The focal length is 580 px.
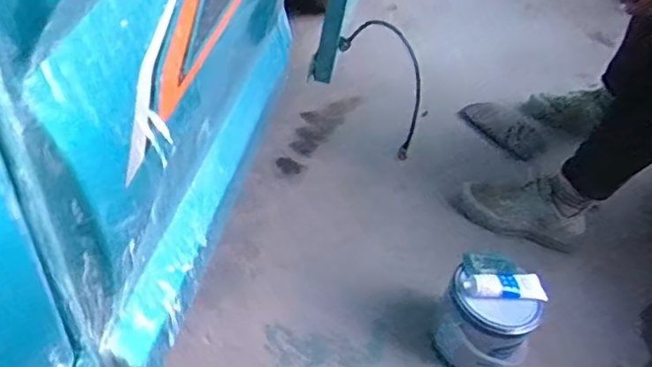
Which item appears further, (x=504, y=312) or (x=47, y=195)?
(x=504, y=312)

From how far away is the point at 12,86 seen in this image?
31.7cm

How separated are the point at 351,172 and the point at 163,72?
92.9 centimetres

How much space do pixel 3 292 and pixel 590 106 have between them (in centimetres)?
156.7

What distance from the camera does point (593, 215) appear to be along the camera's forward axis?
125.8cm

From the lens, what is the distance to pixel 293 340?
105.6 cm

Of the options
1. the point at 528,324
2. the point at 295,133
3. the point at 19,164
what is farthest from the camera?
the point at 295,133

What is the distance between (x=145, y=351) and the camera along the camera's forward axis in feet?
1.871

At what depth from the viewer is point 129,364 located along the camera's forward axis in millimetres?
554

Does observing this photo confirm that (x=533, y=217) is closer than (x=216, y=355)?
No

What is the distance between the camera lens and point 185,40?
509 mm

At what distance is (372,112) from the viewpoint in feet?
4.998

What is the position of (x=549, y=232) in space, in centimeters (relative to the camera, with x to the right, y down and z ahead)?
(50.7, 11.0, 132.7)

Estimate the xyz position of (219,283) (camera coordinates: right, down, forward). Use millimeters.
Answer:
(-207, 195, 1118)

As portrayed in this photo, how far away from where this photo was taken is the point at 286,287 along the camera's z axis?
1133 mm

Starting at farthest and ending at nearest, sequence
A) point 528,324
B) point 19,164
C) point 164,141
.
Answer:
point 528,324
point 164,141
point 19,164

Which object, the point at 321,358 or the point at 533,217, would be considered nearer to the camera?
the point at 321,358

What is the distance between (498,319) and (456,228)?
0.428m

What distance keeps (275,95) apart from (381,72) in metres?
0.546

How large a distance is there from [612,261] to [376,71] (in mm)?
697

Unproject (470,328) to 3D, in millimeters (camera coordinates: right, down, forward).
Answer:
(244, 246, 987)

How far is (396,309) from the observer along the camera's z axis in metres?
1.117

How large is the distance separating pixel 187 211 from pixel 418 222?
810mm
